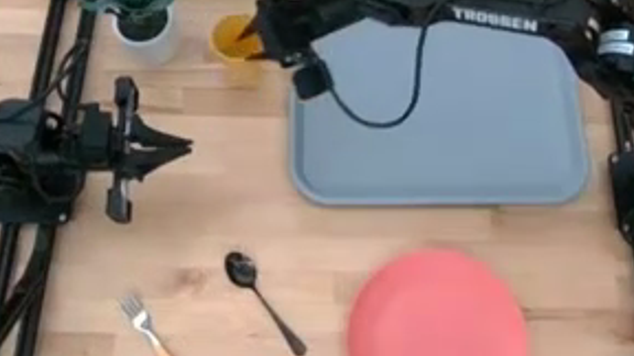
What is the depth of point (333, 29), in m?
0.85
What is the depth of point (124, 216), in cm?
82.9
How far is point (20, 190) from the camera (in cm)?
92.1
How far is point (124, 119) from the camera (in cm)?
89.8
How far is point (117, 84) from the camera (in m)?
0.89
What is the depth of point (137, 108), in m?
0.94
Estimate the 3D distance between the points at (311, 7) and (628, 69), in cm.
36.1
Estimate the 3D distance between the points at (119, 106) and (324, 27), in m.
0.29
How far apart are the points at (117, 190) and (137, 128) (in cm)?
8.1
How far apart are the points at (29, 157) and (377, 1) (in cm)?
44.1
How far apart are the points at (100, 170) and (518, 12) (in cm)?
53.3
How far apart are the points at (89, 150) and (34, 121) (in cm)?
6.8
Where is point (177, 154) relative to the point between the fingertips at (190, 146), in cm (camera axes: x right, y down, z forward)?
-1.5, 1.1, -0.7
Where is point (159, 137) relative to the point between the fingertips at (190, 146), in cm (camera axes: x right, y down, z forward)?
-3.7, -1.2, -0.9
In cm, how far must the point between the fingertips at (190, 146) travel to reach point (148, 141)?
5.4
